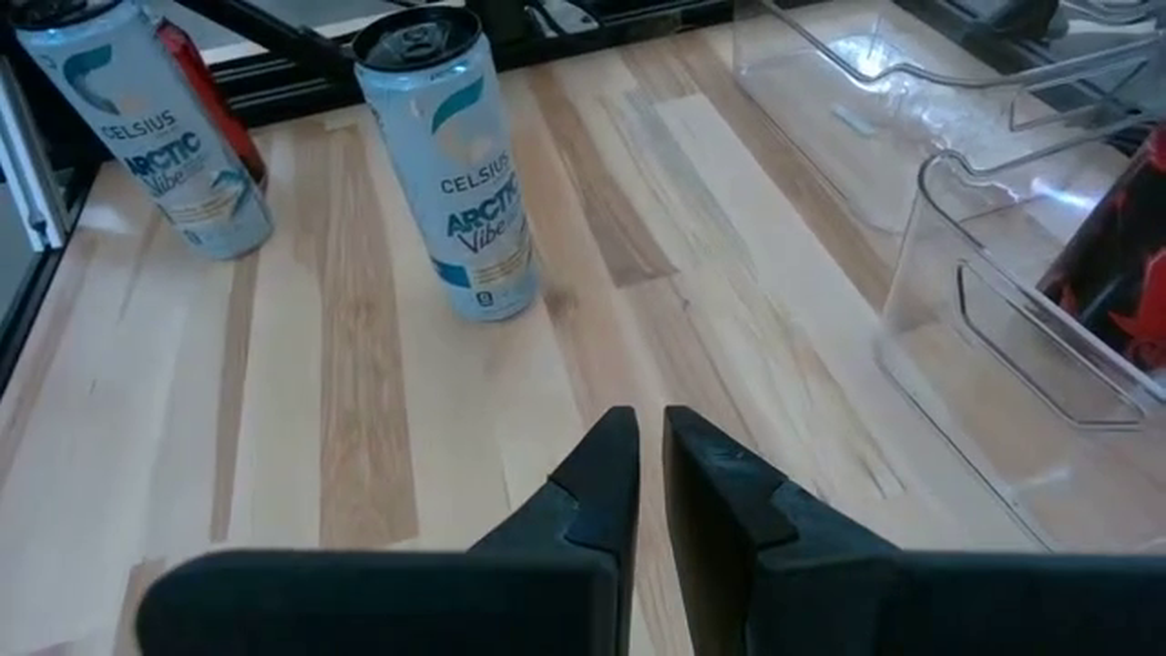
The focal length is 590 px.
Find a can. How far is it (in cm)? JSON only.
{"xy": [427, 75], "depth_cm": 23.2}
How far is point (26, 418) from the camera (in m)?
0.332
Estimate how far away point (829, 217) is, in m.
0.382
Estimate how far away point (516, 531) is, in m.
0.062
